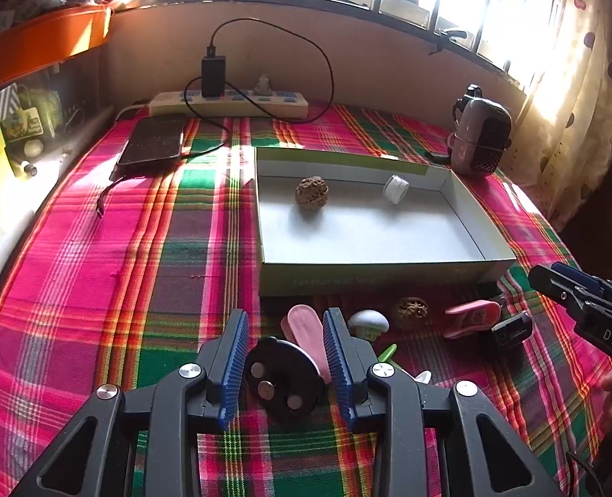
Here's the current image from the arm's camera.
Distance of the box near (381, 270) from the lens? No need to be exact.
18 centimetres
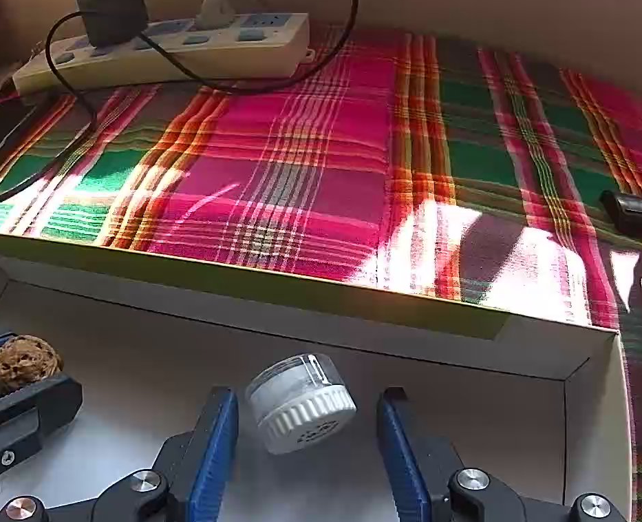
Distance of the point at (259, 405) from the lens? No need to be exact.
11 centimetres
